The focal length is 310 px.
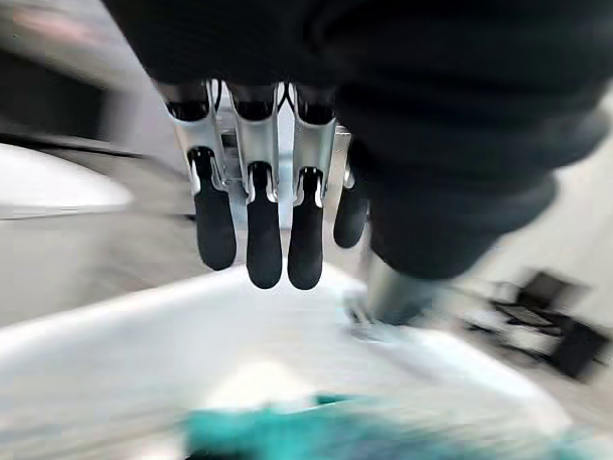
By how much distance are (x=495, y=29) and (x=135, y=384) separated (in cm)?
19.3

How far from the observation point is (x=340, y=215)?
6.01 inches

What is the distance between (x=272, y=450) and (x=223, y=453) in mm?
20

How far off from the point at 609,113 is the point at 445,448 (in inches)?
6.65

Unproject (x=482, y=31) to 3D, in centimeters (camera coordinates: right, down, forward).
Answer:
(2.6, -3.0, 4.9)

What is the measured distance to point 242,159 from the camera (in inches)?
5.31

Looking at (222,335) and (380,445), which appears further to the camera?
(222,335)

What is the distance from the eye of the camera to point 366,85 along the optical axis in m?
0.06

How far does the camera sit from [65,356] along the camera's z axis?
0.14 meters

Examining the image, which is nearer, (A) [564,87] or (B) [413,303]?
(A) [564,87]

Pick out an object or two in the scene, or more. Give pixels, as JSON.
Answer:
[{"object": "teal garment", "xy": [384, 442]}]

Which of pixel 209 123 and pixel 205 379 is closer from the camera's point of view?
pixel 209 123

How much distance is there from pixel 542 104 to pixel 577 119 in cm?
1.1

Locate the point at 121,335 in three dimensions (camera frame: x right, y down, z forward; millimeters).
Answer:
(-98, 56, 165)

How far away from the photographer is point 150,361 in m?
0.17

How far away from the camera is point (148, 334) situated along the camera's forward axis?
17.5cm

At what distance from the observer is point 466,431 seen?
17.6 centimetres

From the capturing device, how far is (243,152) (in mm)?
129
